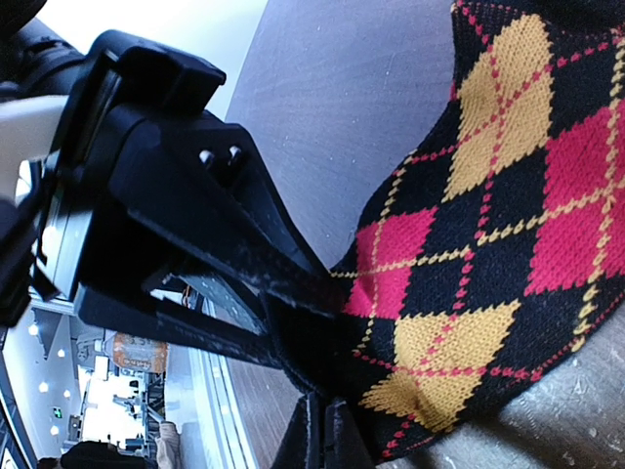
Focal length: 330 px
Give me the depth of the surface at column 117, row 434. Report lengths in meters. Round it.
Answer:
2.47
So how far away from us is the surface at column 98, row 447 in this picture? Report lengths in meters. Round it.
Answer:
1.19
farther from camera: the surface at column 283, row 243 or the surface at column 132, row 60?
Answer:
surface at column 283, row 243
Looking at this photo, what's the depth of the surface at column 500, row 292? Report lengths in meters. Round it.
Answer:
0.07
